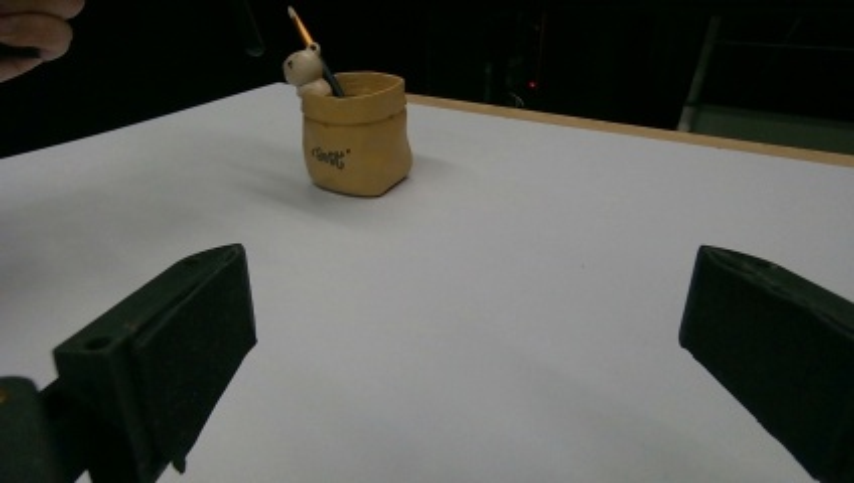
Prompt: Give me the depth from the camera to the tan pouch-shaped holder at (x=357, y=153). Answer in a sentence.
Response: The depth is 31.2 cm.

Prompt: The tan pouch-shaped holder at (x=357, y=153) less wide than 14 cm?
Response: Yes.

